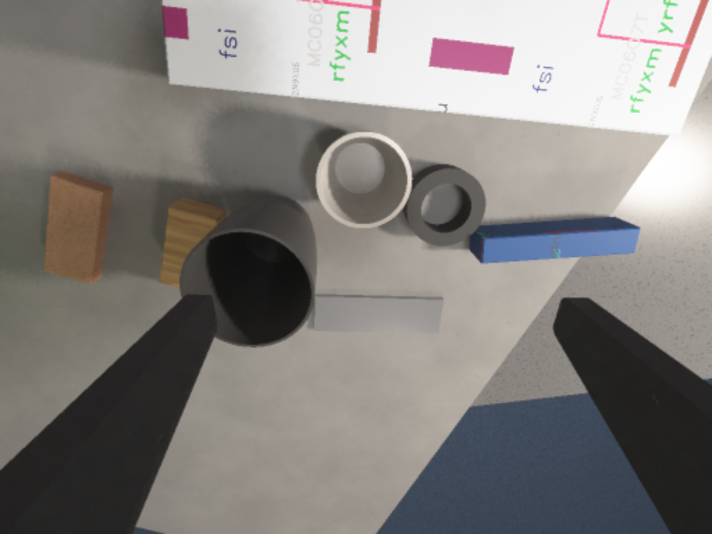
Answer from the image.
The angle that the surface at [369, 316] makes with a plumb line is 90°.
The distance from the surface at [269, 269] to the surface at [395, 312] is 10 centimeters.
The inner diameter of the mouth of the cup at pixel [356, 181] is 5 centimeters.
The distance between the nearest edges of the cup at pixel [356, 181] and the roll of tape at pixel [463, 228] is 1 centimeter.
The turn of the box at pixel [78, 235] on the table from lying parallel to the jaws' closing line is 70°.
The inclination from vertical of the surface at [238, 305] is 2°.
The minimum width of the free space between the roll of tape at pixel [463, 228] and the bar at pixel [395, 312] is 5 centimeters.
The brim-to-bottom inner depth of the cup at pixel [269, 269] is 9 centimeters.
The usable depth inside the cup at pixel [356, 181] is 4 centimeters.
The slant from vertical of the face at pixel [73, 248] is 90°.
